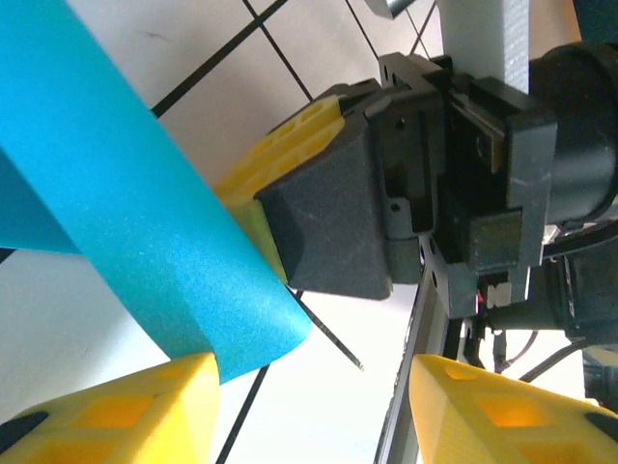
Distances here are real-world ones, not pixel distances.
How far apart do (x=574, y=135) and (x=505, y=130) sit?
43mm

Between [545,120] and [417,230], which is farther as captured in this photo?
[417,230]

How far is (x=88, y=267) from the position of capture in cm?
11.8

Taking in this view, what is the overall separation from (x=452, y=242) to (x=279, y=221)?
52mm

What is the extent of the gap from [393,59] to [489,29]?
0.049 meters

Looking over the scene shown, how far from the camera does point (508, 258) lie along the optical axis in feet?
0.326

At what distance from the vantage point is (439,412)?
7.5 centimetres

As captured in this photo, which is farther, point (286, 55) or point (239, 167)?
point (286, 55)

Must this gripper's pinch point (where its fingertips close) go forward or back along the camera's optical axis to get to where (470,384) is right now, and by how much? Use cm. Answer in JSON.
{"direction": "back", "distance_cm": 1.9}

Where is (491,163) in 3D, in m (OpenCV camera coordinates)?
(0.044, -0.017, 0.090)

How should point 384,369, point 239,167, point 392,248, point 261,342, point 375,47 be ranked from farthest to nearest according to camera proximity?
point 375,47
point 384,369
point 239,167
point 392,248
point 261,342

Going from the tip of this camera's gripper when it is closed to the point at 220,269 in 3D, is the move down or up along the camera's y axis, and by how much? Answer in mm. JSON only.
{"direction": "up", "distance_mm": 26}

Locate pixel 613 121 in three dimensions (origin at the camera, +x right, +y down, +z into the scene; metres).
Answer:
(0.088, -0.033, 0.109)

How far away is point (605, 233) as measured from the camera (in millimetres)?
268

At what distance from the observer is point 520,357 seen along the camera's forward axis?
0.393m

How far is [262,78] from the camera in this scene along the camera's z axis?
0.189 meters

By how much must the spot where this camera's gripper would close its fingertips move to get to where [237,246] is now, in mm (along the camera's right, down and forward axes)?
(-19, -31, 4)

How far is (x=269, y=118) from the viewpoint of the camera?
0.189 meters

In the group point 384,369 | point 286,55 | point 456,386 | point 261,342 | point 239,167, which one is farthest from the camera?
point 384,369

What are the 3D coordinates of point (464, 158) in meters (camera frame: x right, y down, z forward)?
(0.044, -0.021, 0.106)

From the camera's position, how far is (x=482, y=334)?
0.335 metres

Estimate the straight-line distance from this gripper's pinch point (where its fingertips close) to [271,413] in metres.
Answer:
0.082

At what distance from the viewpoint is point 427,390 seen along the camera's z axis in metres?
0.082

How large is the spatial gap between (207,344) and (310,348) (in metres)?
0.098

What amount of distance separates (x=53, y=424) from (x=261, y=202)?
70 millimetres

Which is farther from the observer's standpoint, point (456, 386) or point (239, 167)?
point (239, 167)

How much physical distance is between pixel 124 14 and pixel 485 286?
6.16 inches
